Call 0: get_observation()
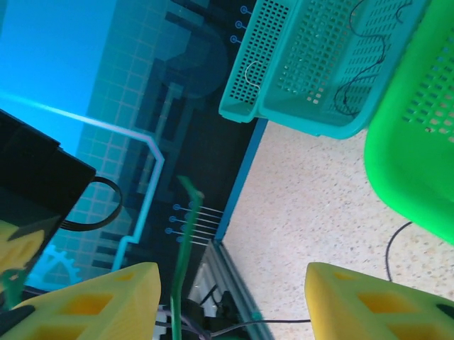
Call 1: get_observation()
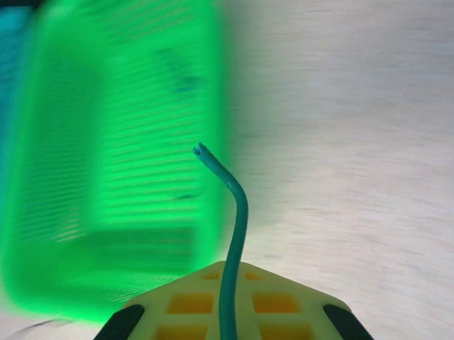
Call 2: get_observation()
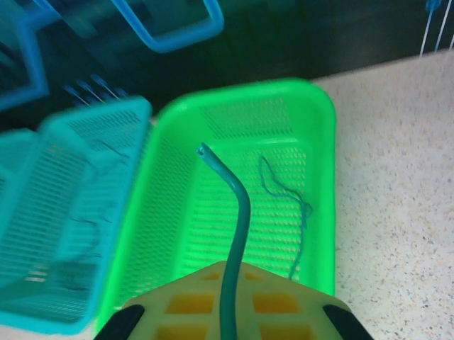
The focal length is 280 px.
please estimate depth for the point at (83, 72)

48.7cm

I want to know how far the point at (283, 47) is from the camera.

42.2cm

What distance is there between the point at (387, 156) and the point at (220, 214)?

24.8cm

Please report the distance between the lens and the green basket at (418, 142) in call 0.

23.2cm

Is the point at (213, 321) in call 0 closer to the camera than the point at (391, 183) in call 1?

No

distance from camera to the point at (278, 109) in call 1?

29.8cm

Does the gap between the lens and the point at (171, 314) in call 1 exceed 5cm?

Yes

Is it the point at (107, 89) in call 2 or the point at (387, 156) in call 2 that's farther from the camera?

The point at (107, 89) in call 2

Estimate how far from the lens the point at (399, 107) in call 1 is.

24.9cm

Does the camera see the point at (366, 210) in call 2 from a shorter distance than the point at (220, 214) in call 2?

Yes

